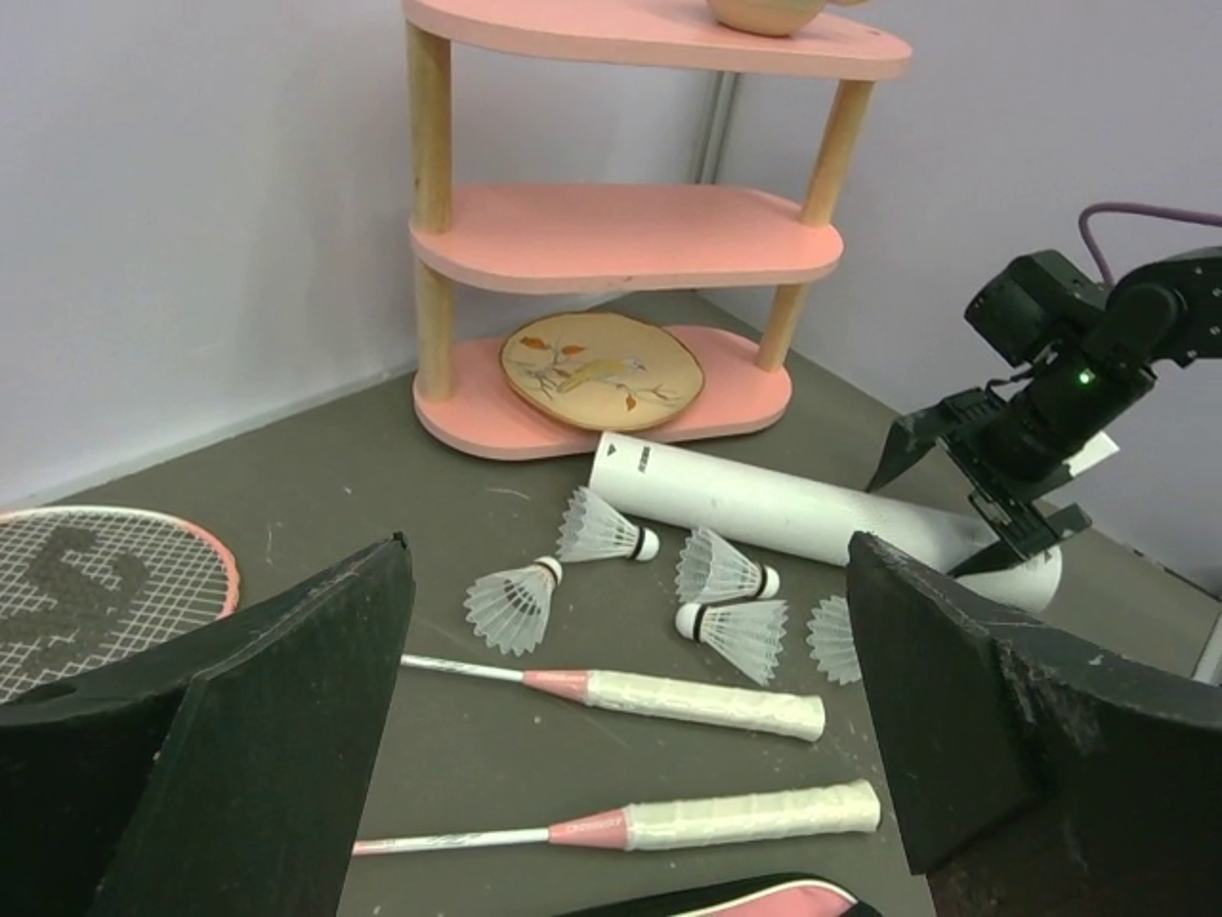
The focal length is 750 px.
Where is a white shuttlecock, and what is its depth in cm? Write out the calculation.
Pixel: (506, 602)
Endpoints: (471, 587), (549, 612)
Span in the image = sqrt((549 - 471)^2 + (612 - 587)^2) = 82 px
Actual span: about 5.9 cm
Depth = focal length * actual span / span in the image = 750 * 5.9 / 82 = 54.0 cm
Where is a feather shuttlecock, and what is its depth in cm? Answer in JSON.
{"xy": [829, 640], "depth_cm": 58.3}
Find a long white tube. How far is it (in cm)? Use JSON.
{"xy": [760, 507], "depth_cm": 60.3}
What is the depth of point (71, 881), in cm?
6.3
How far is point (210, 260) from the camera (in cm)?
60.4
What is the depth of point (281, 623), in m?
0.099
